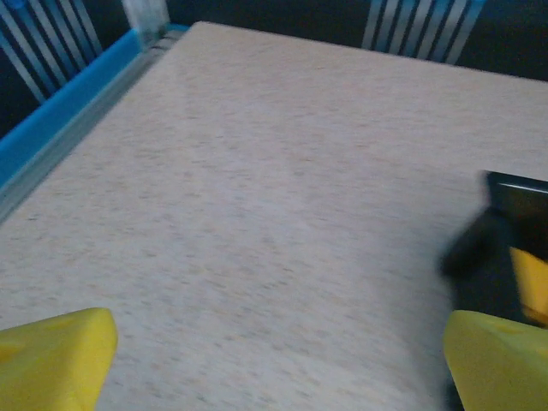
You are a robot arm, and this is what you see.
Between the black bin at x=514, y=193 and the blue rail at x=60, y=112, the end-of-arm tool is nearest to the black bin.
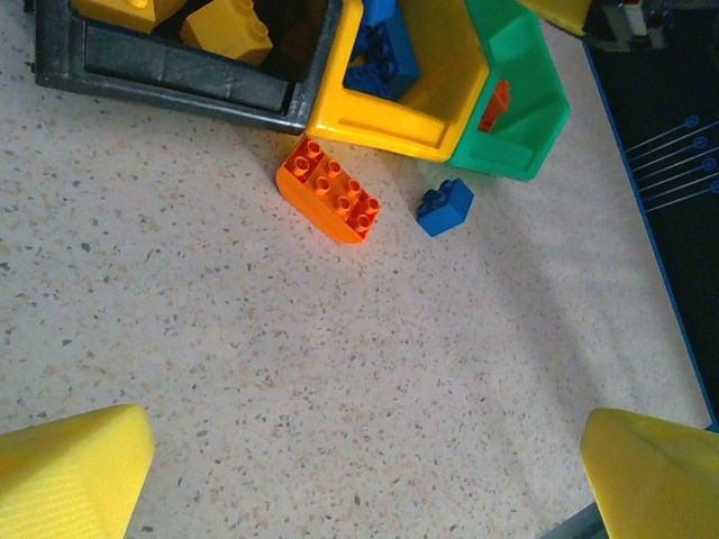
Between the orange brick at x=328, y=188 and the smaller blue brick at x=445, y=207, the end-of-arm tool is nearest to the orange brick.
